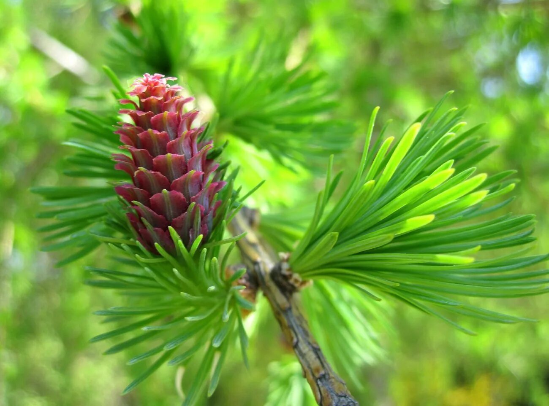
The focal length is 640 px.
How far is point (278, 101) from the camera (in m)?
0.117
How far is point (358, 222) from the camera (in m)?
0.086
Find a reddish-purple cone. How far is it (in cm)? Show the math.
Location: (166, 167)
Edges: (151, 75), (172, 251)
Size in pixels = √((172 - 151)² + (251 - 75)²) = 177 px
Real size ≈ 2.3 cm
Depth = focal length × real size / size in pixels = 640 × 2.3 / 177 = 8.3 cm
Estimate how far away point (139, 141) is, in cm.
8.3
